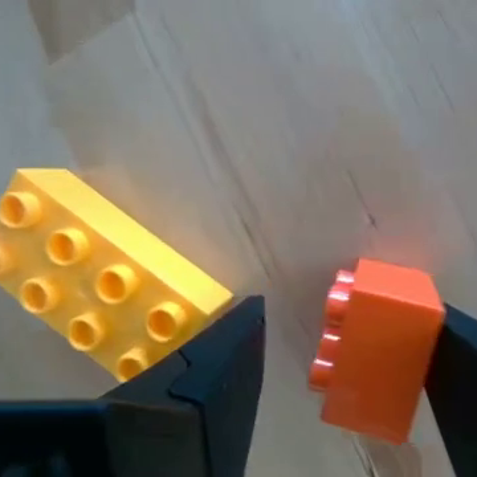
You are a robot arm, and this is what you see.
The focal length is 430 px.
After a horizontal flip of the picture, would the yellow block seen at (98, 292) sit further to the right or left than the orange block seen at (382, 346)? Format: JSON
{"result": "right"}
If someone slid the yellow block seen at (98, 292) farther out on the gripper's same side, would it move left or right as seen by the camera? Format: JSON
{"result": "left"}
